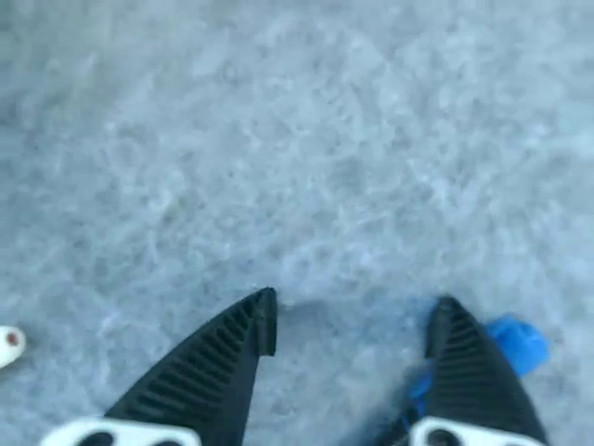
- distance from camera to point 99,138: 11.0 cm
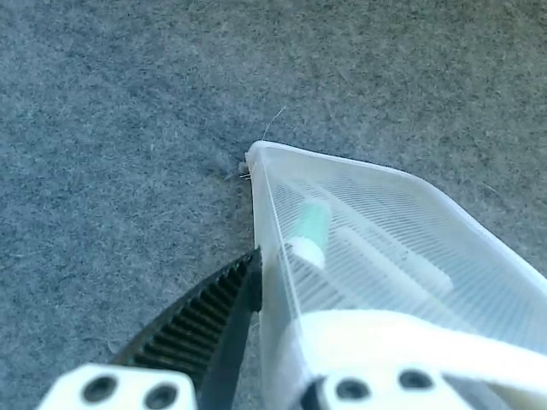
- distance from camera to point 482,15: 31.4 cm
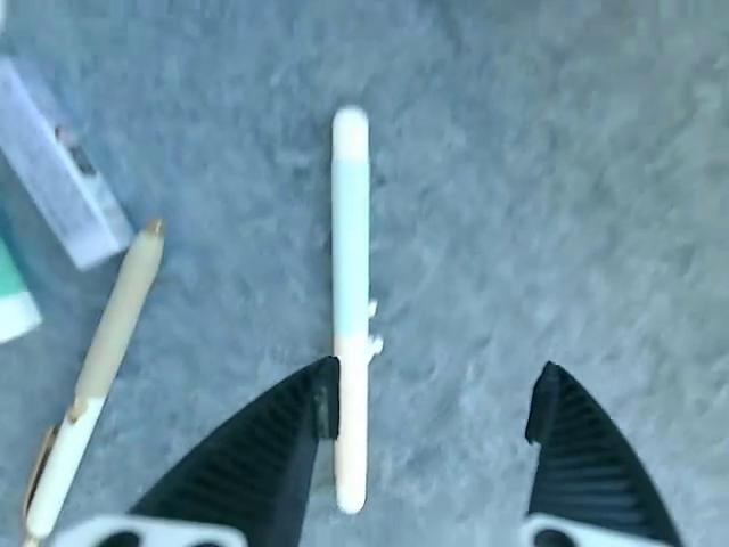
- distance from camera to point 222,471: 8.8 cm
